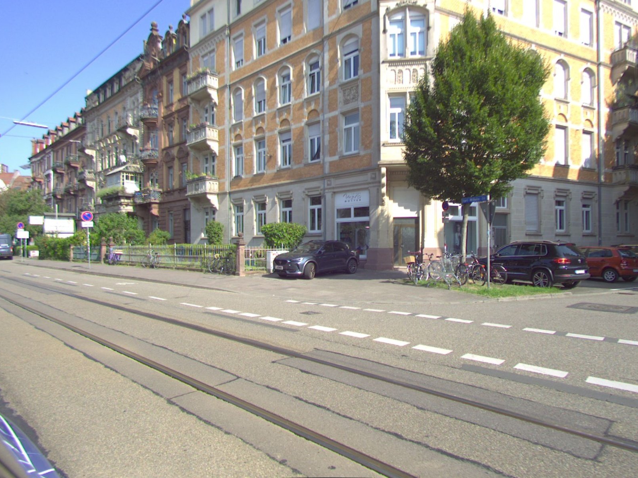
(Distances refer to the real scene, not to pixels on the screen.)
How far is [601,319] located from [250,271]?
13.2 metres

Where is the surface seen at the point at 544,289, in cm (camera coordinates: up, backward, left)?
(-151, -1203, -695)

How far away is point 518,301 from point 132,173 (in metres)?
36.5

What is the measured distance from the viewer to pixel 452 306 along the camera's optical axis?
967 centimetres

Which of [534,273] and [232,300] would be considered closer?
[232,300]

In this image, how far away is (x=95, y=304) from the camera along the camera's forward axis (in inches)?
393

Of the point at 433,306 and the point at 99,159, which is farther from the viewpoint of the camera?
the point at 99,159

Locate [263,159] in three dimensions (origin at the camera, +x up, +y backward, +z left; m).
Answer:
(5.14, -26.46, 3.66)

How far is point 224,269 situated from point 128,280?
171 inches

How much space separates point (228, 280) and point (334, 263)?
4429mm

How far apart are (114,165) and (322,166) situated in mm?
31436

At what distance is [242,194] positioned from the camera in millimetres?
27511

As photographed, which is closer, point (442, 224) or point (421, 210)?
point (442, 224)

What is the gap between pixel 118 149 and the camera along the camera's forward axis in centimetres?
4301

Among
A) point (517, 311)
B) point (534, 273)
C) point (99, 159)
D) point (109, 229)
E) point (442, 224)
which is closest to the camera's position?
point (517, 311)

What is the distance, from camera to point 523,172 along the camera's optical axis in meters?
13.4

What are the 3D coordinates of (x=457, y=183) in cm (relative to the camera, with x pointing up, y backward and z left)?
(178, -1302, -458)

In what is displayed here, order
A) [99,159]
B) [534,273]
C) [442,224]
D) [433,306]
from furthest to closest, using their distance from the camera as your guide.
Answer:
[99,159] > [442,224] > [534,273] > [433,306]

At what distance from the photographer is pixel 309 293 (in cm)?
1237

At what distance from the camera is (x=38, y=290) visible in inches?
539

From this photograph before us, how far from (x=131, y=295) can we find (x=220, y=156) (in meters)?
18.8

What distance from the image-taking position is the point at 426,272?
15158 millimetres

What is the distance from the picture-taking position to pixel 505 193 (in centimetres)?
1371
